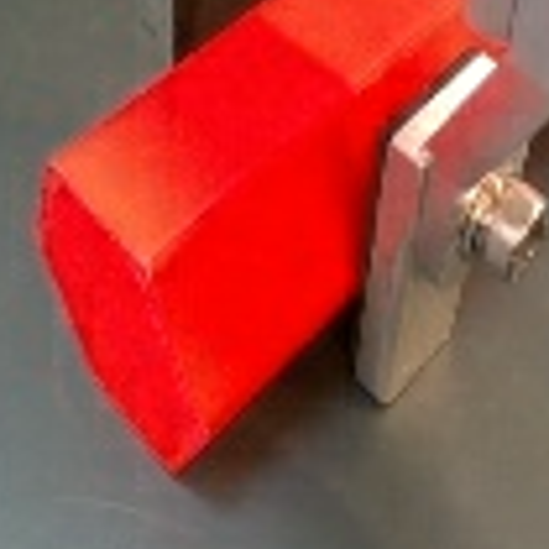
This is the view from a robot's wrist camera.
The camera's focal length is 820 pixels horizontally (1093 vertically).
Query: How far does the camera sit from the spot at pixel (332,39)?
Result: 133 mm
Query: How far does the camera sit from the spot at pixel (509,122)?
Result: 115 mm
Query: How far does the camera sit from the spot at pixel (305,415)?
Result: 137 mm
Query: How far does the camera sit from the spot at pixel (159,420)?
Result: 126 mm
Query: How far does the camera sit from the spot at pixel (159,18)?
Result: 145 mm
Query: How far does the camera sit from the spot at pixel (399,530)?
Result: 126 mm
